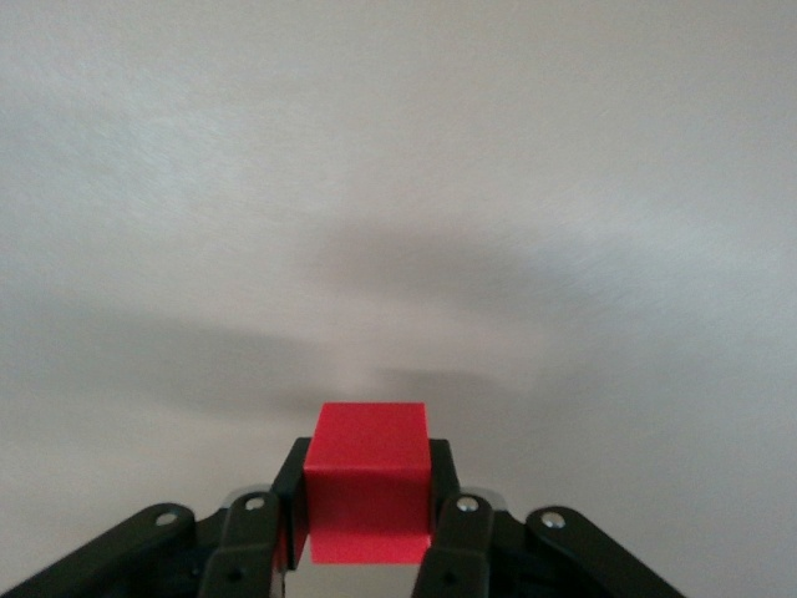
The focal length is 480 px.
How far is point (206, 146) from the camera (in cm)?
18.2
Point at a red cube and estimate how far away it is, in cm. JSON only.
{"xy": [369, 461], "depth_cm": 13.5}
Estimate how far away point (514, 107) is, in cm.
18.4
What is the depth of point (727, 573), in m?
0.233
